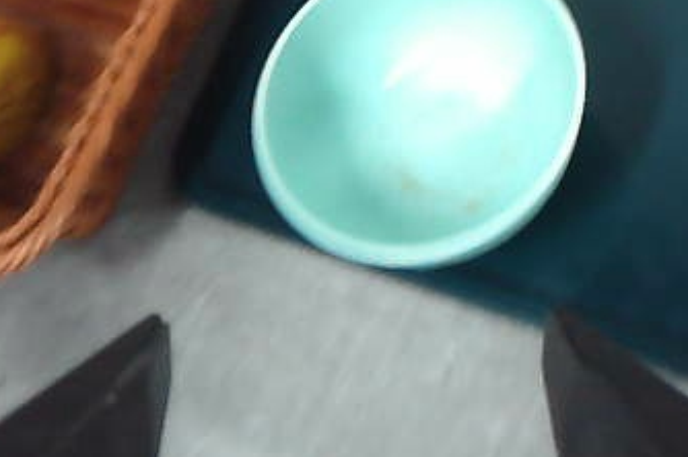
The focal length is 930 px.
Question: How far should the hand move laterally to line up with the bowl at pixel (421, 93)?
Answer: Roughly 2.8 centimeters right.

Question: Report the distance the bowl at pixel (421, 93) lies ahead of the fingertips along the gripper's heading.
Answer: 25.9 centimeters forward.

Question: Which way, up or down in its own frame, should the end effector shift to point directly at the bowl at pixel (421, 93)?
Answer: Shift down.

